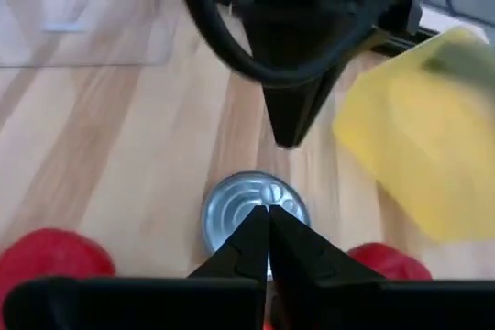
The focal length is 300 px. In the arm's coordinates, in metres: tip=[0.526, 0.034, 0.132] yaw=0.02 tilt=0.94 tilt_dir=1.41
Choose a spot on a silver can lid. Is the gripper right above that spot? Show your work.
Silver can lid: pixel (248, 189)
Spot straight below the gripper: (210, 287)
Gap right in the image: about 0.026 m
Gap up in the image: about 0.078 m
Image right, in the arm's axes = (cos(yaw), sin(yaw)) = (cos(0.02), sin(0.02)) = (1.000, 0.020)
Image up, in the arm's axes = (-sin(yaw), cos(yaw)) = (-0.020, 1.000)
Move = gap right * image right + gap up * image up = 0.026 * (1.000, 0.020) + 0.078 * (-0.020, 1.000) = (0.024, 0.079) m
Goal = tip + move = (0.526, 0.034) + (0.024, 0.079) = (0.550, 0.113) m
Length of the move = sqrt(0.024^2 + 0.079^2) = 0.083 m
Lined up (within 0.02 m)? 0.083 >= 0.02, so no
